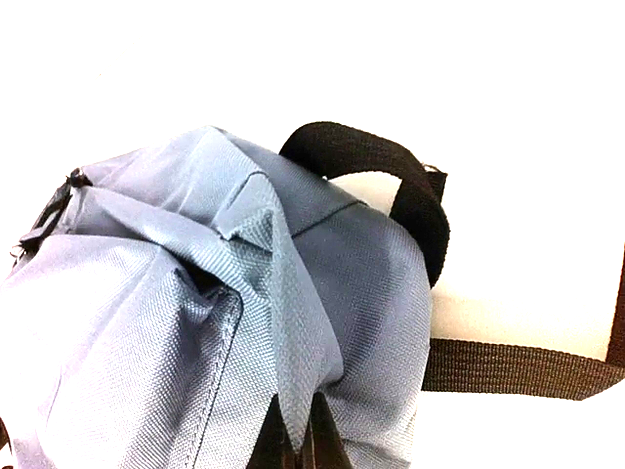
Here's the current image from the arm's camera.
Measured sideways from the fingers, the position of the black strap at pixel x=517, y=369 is 8 centimeters to the right.
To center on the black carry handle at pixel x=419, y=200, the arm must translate right.
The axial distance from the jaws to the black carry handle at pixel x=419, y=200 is 7 centimeters.
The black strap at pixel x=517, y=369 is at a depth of 11 centimeters.
